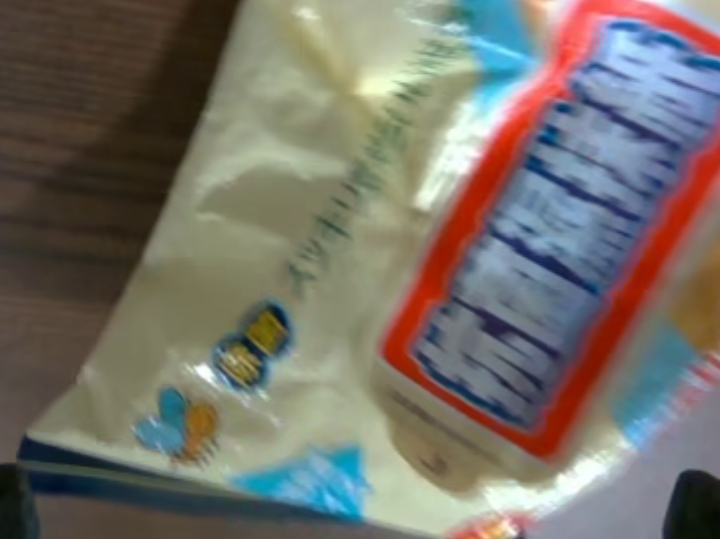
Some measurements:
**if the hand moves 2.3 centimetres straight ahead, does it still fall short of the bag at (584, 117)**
Yes.

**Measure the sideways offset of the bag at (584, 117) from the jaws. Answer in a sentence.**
The left/right displacement of the bag at (584, 117) relative to the tool tip is 4.3 centimetres right.

